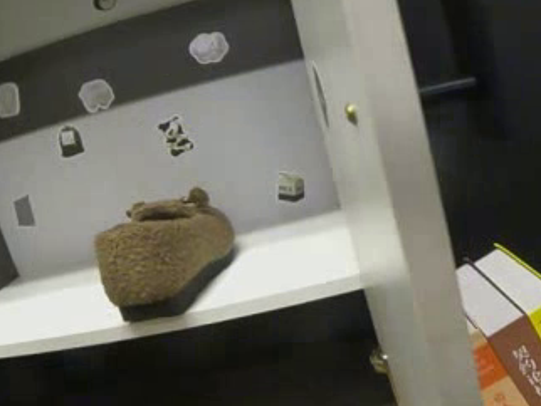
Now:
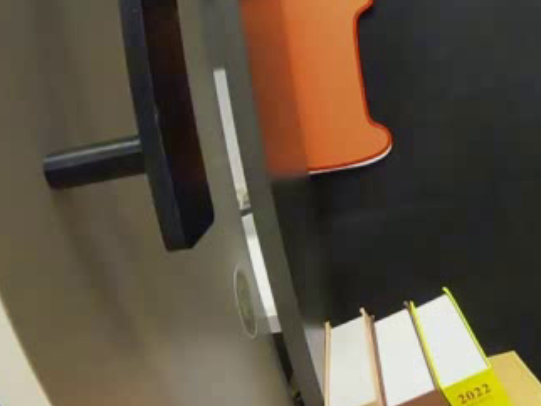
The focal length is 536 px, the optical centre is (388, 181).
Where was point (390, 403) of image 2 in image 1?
[487, 332]
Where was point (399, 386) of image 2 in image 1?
[488, 318]
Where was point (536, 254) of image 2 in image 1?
out of view
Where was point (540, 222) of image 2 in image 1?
out of view
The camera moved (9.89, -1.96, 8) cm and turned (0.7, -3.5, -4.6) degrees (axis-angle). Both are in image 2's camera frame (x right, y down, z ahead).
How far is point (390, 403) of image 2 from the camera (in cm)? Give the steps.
In image 1: (487, 332)
Lens distortion: too large to triangulate
Depth by eye ≈ 35.2 cm
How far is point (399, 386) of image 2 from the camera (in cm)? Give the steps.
In image 1: (488, 318)
Lens distortion: too large to triangulate
Depth by eye ≈ 36.9 cm
